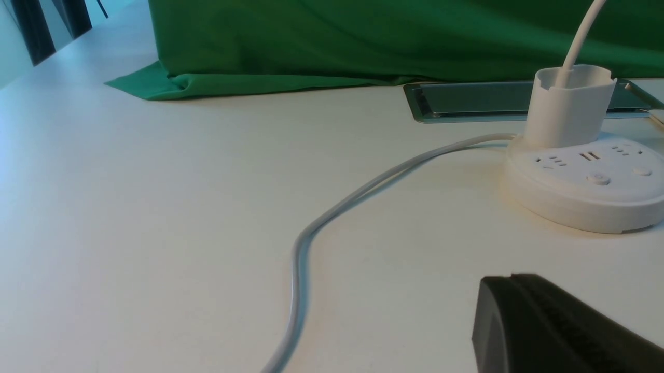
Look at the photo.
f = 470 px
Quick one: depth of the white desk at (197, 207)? About 15.5 inches.
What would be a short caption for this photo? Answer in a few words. Round power strip on a table
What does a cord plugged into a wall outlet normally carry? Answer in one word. Electricity
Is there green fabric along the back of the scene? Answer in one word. Yes
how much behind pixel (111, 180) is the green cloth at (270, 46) About 5.4 inches.
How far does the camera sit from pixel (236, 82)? About 22.8 inches.
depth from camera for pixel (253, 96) About 23.0 inches.
